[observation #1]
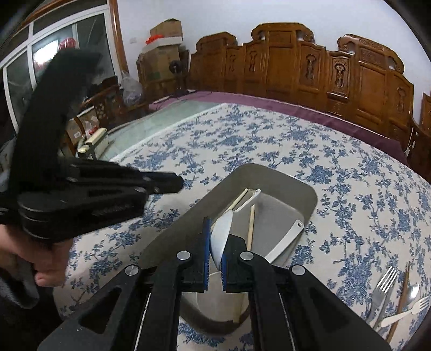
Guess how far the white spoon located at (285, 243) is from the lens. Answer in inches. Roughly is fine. about 7 inches
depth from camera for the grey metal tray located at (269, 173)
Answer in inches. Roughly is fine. about 9 inches
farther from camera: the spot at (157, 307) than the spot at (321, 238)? no
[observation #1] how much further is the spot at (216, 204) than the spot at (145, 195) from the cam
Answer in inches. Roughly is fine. about 5 inches
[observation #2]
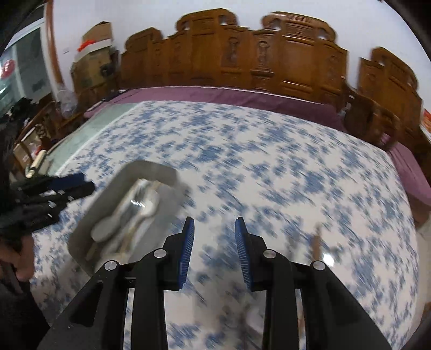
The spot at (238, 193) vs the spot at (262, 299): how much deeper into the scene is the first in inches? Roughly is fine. about 5 inches
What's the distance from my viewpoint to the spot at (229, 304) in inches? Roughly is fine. about 7 inches
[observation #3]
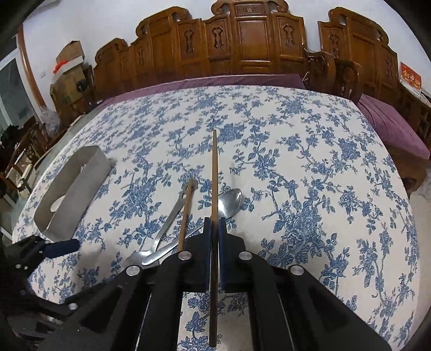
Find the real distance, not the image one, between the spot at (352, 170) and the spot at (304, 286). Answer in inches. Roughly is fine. about 9 inches
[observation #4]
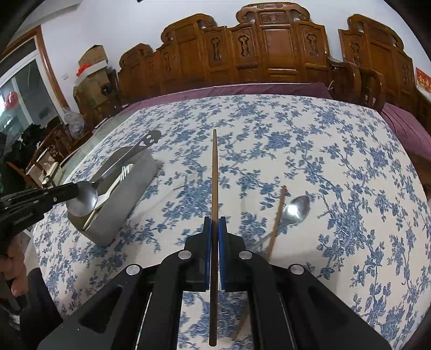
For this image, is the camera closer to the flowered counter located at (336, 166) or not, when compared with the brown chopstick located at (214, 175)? no
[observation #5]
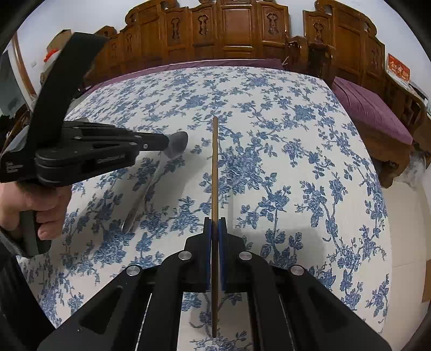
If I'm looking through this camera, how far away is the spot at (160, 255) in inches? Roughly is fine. about 6 inches
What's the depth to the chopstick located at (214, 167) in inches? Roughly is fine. about 6 inches
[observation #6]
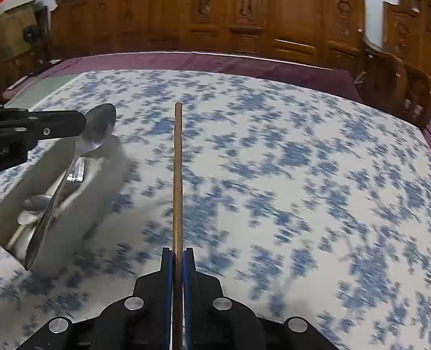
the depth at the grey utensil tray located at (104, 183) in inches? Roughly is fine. about 11 inches
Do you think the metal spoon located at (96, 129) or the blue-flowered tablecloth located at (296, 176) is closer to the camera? the metal spoon
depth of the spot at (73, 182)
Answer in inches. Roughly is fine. about 12 inches
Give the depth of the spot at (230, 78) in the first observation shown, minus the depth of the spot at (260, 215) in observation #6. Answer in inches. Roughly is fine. 39 inches
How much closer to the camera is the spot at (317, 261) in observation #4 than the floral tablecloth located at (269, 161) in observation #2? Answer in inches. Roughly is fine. 7 inches
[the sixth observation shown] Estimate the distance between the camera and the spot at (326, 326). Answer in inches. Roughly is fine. about 7 inches
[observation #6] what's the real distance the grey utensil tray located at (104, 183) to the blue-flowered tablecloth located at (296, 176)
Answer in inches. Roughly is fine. about 10 inches
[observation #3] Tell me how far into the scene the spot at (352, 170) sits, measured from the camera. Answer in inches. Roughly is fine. about 8 inches
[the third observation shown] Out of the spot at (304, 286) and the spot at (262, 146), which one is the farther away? the spot at (262, 146)
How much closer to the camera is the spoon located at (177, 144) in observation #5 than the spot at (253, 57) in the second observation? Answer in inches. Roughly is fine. 27 inches
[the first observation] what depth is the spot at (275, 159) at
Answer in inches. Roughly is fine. about 13 inches
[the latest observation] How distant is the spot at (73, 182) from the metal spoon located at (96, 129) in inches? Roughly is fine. about 7 inches
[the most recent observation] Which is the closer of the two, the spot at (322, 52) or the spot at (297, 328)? the spot at (297, 328)
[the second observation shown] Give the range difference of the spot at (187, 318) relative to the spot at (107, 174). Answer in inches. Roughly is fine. about -7 inches
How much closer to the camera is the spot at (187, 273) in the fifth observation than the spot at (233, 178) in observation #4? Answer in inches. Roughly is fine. 8 inches
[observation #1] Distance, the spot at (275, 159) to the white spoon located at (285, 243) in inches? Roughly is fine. about 8 inches
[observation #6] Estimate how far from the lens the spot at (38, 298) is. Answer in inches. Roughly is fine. about 7 inches
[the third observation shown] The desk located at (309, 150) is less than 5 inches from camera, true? no
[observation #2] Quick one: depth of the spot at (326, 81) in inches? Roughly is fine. about 29 inches
